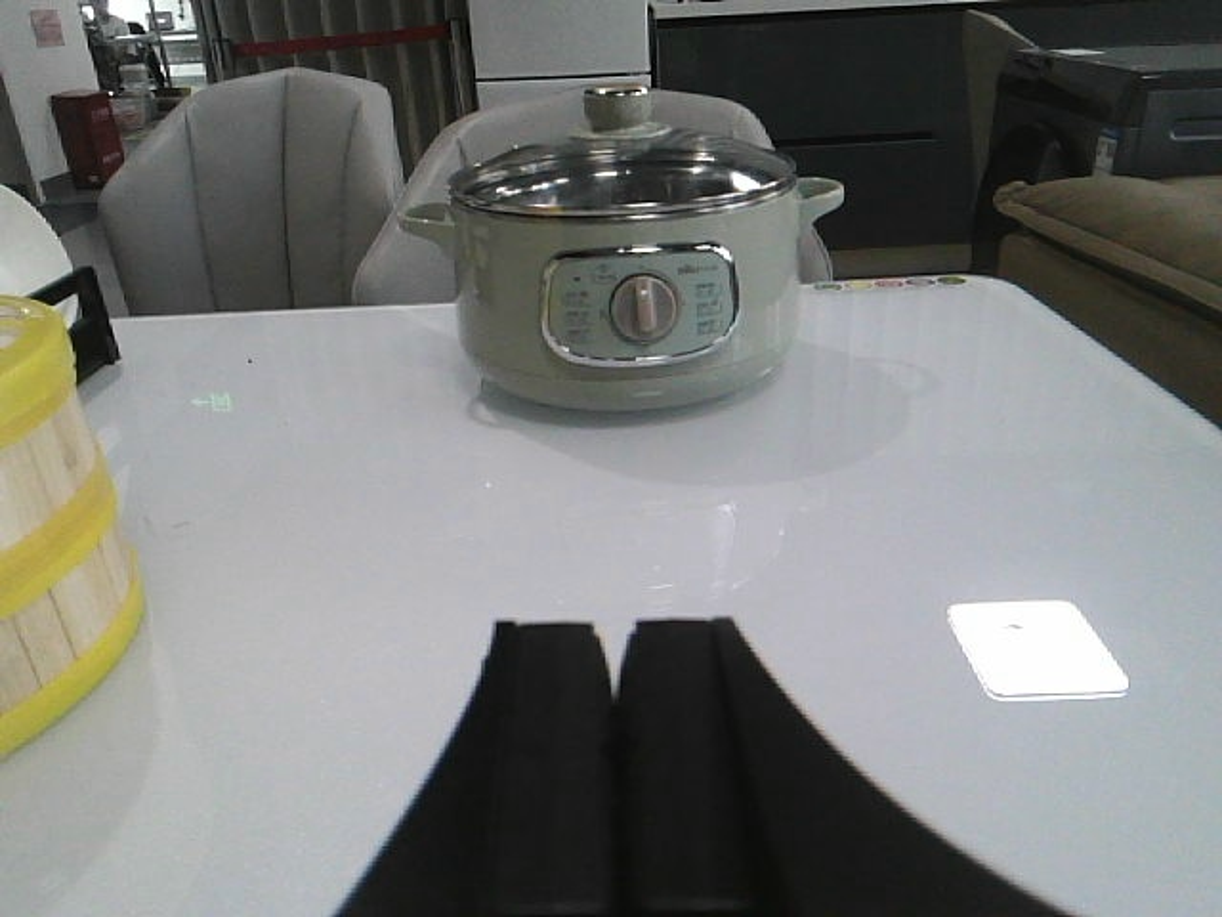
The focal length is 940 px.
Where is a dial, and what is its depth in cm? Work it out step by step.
Location: (642, 300)
Edges: (645, 274), (645, 342)
Apparent size = 342 - 274 = 68 px
Physical size ≈ 4.0 cm
Depth = focal length · physical size / apparent size = 940 · 4.0 / 68 = 55.3 cm
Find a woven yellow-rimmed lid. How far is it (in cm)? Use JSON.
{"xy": [35, 348], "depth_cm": 37.8}
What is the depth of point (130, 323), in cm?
86.5
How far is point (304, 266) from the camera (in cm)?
150.3
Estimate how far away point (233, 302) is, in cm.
154.0
